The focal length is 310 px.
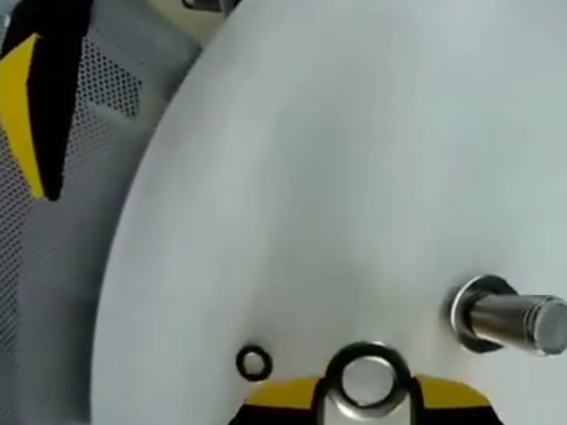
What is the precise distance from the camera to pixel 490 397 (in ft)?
0.350

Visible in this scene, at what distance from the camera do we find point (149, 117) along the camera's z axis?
200 mm

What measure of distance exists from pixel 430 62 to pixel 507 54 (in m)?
0.061

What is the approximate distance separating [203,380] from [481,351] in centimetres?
13.7

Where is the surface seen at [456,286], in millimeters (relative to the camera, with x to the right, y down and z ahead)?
(80, 34, 125)

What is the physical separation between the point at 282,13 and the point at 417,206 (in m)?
0.167

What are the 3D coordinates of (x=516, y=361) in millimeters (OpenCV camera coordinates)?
(112, 73, 108)

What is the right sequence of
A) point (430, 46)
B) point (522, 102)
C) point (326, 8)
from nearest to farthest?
point (522, 102) → point (430, 46) → point (326, 8)

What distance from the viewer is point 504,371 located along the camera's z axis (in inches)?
4.25

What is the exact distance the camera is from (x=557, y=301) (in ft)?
0.194

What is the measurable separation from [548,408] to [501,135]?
15.8cm

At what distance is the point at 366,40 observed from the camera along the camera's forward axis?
0.171 m

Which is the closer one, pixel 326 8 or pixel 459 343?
pixel 459 343

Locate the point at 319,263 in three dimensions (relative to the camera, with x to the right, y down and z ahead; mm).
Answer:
(17, 24, 143)

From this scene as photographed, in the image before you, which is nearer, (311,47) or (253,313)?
(253,313)

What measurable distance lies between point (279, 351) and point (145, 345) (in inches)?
3.24

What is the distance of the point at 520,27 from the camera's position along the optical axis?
0.152 m

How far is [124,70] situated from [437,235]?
0.218 m

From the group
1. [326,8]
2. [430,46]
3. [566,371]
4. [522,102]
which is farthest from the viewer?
[326,8]

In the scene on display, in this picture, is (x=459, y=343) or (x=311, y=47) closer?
(x=459, y=343)

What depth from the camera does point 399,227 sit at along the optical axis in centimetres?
13.9

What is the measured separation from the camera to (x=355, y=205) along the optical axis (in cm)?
14.6

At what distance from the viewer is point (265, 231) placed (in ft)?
0.503
